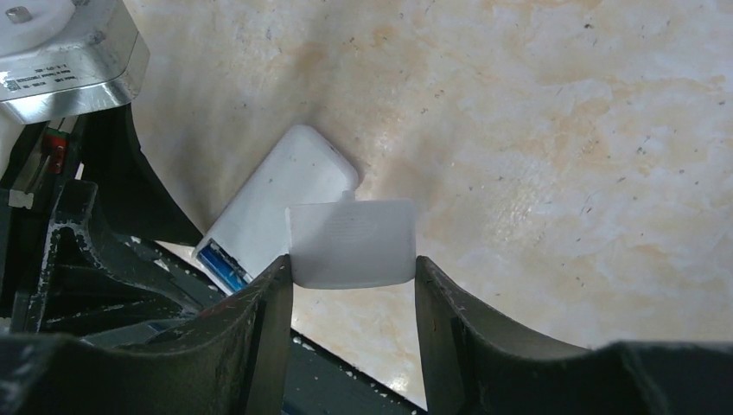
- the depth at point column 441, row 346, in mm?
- 94 millimetres
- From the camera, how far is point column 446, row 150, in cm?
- 22.7 centimetres
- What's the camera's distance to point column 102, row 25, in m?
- 0.115 metres
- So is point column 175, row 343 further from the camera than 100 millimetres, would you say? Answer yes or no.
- no
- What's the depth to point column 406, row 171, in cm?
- 23.5 centimetres
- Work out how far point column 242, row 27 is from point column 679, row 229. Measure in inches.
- 11.3 inches
